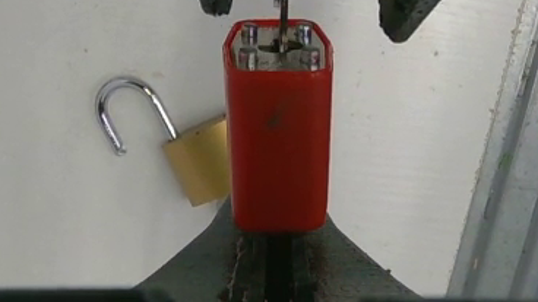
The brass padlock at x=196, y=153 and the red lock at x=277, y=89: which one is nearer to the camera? red lock
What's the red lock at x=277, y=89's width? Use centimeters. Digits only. 1.7
